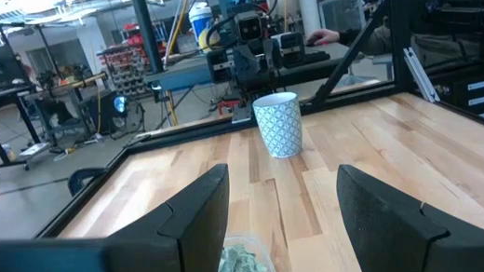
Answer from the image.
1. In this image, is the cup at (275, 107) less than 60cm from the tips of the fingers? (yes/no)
yes
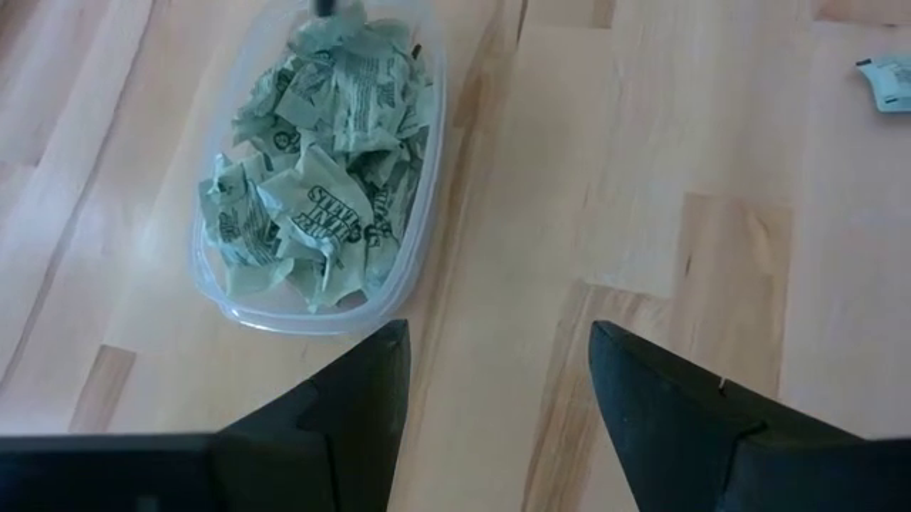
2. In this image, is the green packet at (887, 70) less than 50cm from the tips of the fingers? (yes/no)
yes
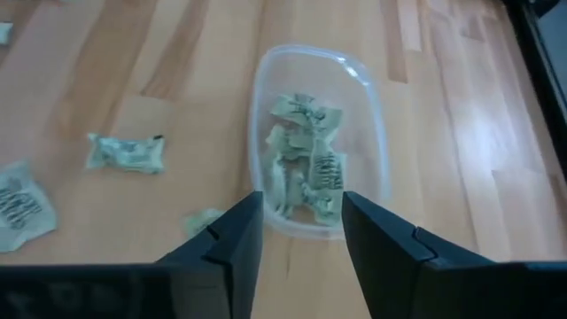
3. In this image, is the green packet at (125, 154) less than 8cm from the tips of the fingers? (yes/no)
no
